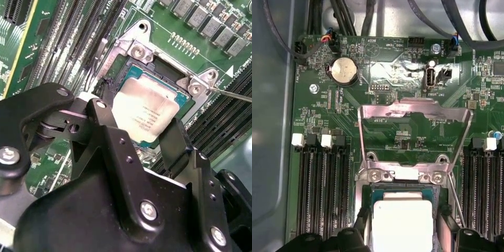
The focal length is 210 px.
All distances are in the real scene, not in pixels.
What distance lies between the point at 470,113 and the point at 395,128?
6.0cm

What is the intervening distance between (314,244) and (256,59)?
0.11 m

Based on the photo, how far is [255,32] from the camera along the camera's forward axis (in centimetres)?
12.8

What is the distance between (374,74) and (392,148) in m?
0.06

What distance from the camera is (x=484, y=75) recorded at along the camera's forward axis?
6.33 inches

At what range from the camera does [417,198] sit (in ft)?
0.49

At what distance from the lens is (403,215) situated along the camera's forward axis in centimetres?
14.5

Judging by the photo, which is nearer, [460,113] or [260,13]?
[260,13]

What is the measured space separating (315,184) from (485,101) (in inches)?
5.79

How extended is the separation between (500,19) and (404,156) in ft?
0.48

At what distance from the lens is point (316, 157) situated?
0.16 m

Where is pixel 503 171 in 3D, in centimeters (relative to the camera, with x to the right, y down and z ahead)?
(9.5, 3.5, 15.0)

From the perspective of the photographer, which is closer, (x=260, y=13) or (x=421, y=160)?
(x=260, y=13)

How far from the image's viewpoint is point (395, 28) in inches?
7.20

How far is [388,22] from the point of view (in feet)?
0.60

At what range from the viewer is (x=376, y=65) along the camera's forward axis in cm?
16.7

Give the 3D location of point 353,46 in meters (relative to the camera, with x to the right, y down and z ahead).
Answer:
(-0.019, -0.064, 0.169)

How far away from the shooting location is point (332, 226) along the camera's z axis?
160 mm

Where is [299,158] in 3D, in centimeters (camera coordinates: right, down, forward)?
(-6.0, 2.5, 16.4)

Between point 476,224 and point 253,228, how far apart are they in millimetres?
153

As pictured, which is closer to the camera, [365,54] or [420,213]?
[420,213]
